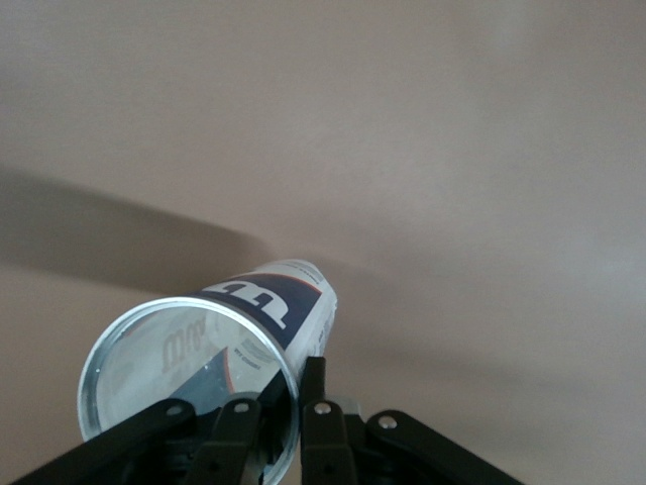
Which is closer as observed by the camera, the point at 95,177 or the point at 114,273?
the point at 95,177

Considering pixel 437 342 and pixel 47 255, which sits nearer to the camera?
pixel 47 255

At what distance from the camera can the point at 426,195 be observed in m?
0.43

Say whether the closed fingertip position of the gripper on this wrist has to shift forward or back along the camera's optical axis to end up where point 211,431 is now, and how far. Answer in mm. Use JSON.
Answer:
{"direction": "back", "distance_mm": 59}

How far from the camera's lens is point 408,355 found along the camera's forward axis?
0.49 m

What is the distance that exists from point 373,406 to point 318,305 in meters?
0.33

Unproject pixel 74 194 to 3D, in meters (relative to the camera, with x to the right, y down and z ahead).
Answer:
(-0.211, -0.044, 0.325)

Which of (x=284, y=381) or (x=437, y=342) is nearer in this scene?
(x=284, y=381)

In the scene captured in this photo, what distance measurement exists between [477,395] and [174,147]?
501 millimetres

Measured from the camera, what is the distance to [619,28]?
44.9 centimetres

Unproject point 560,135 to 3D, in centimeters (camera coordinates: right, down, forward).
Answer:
(28.2, -13.3, 46.6)

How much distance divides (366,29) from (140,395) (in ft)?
1.15

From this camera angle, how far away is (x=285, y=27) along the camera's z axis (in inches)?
13.38

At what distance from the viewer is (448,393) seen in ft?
1.73

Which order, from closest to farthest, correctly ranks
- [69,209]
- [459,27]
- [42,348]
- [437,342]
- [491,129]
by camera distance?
[69,209] → [42,348] → [459,27] → [491,129] → [437,342]

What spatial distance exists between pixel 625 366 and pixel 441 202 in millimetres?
484

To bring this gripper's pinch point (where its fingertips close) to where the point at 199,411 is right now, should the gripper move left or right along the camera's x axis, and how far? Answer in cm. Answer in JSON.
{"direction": "left", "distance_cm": 4.1}

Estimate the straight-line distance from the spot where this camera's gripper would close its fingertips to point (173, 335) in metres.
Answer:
0.07

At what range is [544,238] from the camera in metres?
0.51

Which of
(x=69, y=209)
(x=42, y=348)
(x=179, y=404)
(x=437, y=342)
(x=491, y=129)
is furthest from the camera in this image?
(x=437, y=342)

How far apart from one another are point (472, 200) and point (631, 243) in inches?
11.63

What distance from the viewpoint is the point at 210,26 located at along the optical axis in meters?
0.32

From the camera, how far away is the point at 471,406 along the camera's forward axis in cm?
55.0

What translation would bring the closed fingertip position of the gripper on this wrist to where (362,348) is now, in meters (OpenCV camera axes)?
(0.054, 0.057, 0.298)

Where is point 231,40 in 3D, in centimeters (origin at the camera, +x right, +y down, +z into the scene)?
(-8.0, -17.5, 33.0)

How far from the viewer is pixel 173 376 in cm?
17.4

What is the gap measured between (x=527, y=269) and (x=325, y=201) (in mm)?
298
